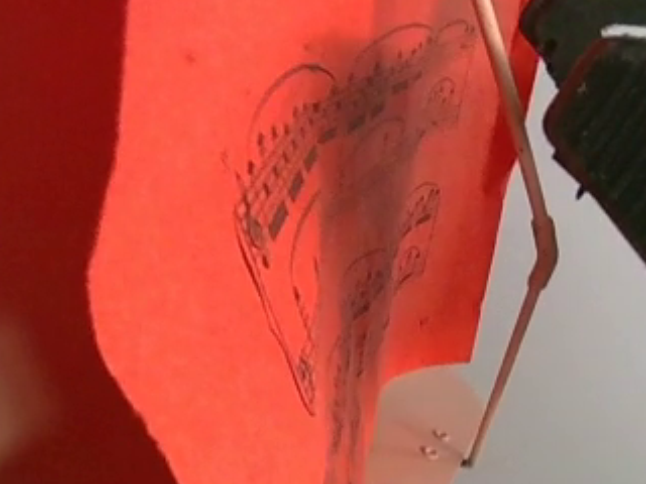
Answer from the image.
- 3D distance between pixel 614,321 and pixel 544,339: 52 millimetres.
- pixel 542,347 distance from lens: 592 millimetres.
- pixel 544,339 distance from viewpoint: 591 millimetres.
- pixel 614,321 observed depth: 572 millimetres.
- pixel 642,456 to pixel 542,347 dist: 111 millimetres.
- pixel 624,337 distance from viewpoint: 572 millimetres.
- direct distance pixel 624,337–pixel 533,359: 67 millimetres.
